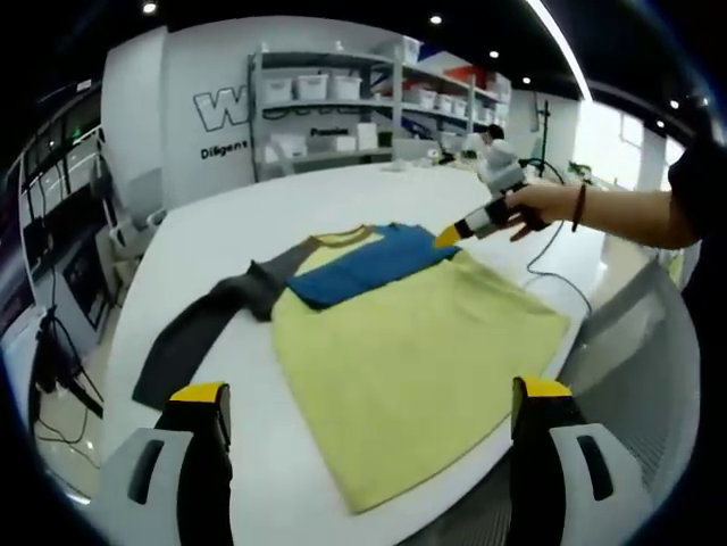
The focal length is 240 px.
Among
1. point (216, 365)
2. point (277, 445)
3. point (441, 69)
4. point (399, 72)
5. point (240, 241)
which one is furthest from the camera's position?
point (441, 69)

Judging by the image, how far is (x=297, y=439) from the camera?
0.169 metres

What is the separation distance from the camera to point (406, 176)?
3.209 feet

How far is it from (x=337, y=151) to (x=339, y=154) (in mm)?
35

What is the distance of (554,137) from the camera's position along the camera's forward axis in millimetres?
3346

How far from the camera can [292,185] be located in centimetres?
88.2

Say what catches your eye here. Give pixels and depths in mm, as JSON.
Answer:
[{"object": "yellow garment", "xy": [415, 353], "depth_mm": 253}, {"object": "white desk", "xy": [205, 228], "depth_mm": 565}, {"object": "grey sleeve", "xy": [193, 336], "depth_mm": 253}, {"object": "brown collar", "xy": [337, 236], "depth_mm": 481}]

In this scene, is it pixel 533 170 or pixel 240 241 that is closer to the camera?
pixel 240 241

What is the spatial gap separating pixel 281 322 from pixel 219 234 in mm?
382

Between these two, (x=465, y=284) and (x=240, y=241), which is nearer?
(x=465, y=284)

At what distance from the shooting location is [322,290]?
33.6cm

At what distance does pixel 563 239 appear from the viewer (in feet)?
1.693

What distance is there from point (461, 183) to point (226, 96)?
2467 millimetres

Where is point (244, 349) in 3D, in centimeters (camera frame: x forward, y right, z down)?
(25.0, -14.8, 9.2)

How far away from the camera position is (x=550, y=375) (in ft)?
0.674

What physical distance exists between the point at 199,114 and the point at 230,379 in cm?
269.6

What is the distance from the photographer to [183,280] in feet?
1.184

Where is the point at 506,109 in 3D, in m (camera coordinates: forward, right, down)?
(3.627, 2.902, -3.436)
